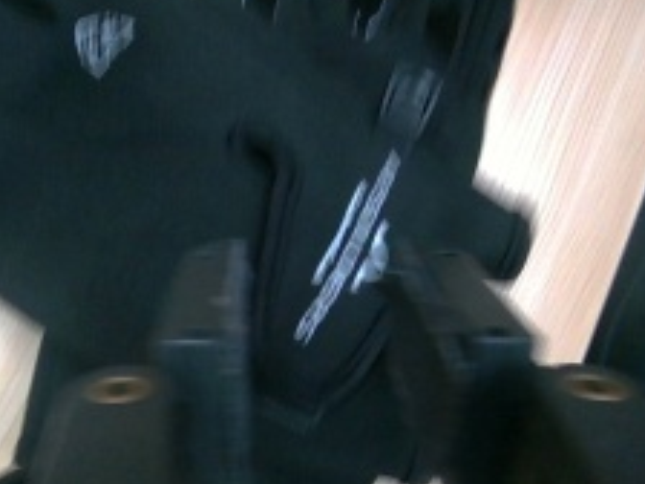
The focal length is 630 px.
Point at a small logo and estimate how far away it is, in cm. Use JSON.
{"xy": [99, 30], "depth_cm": 16.0}
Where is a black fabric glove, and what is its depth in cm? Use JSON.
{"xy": [401, 21], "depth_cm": 18.0}
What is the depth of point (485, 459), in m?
0.085
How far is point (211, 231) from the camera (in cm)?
15.6
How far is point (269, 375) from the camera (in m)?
0.149
